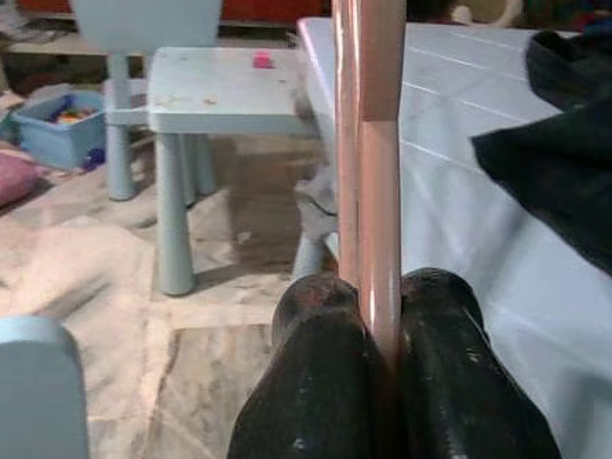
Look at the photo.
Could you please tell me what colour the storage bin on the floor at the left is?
Light blue
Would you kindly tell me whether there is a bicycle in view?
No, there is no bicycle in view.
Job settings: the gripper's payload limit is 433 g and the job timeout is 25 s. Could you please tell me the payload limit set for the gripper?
433 g
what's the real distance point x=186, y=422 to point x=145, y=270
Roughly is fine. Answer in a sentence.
distance from point x=186, y=422 to point x=145, y=270 is roughly 0.47 metres
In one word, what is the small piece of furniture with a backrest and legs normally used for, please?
Sitting
